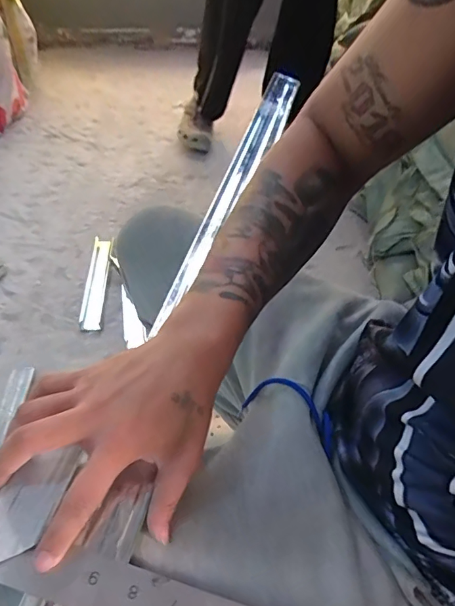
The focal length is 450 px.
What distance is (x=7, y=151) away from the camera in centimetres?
158.2

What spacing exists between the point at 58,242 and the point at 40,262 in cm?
7.7

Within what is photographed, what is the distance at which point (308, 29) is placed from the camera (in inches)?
57.43

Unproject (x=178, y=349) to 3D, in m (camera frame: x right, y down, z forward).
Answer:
(-0.034, 0.034, 0.295)

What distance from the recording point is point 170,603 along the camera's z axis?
0.770 feet

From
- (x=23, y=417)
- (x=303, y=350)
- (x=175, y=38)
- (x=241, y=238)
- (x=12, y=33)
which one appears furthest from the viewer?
(x=175, y=38)

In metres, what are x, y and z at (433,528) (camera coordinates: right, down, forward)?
(0.138, 0.156, 0.293)

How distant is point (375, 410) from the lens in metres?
0.337

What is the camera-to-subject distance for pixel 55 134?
1605 mm

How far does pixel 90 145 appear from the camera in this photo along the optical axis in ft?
5.490

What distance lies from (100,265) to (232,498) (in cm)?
91.0

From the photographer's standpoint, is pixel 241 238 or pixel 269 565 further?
pixel 241 238

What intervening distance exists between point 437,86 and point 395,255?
79.7cm

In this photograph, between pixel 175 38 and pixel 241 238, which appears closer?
pixel 241 238

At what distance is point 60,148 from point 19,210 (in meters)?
0.340

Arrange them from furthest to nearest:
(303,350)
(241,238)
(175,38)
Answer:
(175,38) → (303,350) → (241,238)

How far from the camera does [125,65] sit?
2.100 metres

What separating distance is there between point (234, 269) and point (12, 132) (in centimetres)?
162.4

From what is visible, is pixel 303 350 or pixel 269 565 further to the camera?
pixel 303 350

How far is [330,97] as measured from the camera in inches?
16.07

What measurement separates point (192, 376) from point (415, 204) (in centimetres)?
86.8

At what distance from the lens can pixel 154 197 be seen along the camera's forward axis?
143.1 centimetres

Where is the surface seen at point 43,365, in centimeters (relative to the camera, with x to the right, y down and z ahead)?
(-39.2, 14.1, 91.1)
